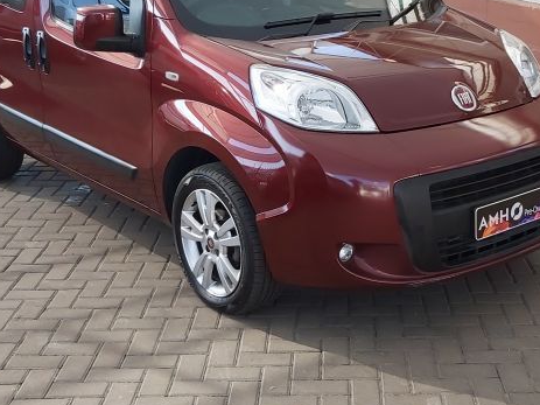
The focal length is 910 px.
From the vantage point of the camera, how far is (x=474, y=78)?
152 inches

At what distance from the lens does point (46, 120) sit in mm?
5002

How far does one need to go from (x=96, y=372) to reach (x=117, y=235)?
1476mm

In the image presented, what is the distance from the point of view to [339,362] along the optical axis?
3.73 metres

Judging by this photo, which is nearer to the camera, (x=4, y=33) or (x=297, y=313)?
(x=297, y=313)

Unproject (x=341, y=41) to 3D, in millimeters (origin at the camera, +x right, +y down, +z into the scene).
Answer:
(318, -720, 4043)

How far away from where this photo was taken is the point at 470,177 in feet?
11.8

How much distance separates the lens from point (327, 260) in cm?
360

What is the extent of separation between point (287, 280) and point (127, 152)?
1134 millimetres

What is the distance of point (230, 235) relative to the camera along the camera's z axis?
3922 mm

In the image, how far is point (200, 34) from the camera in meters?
4.04

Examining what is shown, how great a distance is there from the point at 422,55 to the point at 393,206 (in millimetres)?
830

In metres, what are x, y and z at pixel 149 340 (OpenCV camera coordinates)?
(-0.51, 0.59, 3.96)

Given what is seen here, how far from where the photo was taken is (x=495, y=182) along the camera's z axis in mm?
3679

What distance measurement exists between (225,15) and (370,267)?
1381 millimetres

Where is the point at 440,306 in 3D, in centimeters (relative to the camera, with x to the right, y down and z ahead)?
(78, 47, 415)

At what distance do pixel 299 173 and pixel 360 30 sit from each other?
3.33 feet

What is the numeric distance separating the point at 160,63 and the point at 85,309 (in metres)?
1.17

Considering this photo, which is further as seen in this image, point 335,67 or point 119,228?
point 119,228

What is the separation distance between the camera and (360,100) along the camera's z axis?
3.61m
